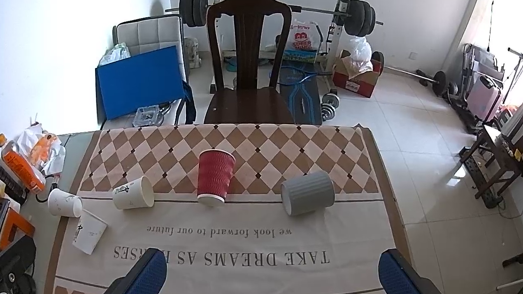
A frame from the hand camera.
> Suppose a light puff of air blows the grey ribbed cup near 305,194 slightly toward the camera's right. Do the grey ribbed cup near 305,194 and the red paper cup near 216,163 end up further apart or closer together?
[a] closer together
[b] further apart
[b] further apart
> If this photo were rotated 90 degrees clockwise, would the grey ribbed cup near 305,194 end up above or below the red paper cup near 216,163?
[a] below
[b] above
[a] below
